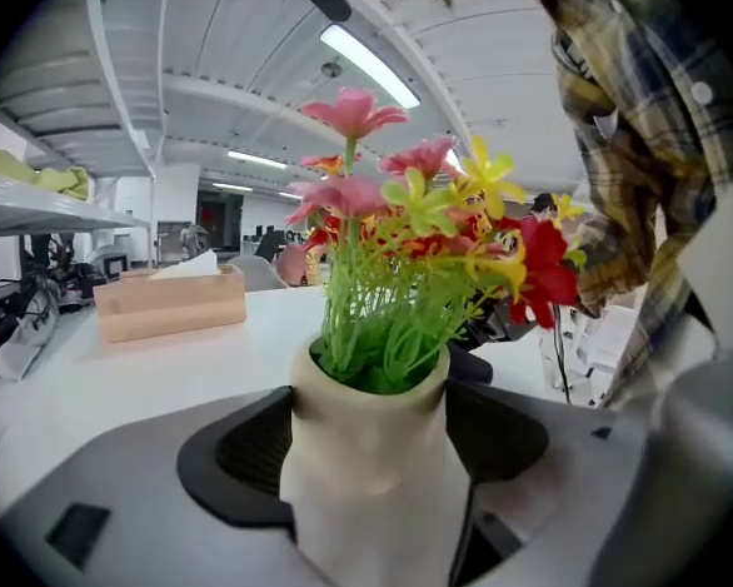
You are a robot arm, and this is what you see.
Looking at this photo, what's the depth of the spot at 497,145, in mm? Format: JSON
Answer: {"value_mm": 2159}
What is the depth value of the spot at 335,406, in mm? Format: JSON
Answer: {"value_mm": 84}
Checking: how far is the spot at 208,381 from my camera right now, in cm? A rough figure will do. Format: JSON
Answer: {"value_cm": 15}
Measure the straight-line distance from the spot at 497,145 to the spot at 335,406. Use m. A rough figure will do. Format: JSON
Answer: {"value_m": 3.77}
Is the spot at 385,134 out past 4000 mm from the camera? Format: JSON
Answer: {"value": false}
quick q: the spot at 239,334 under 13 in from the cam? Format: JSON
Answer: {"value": true}
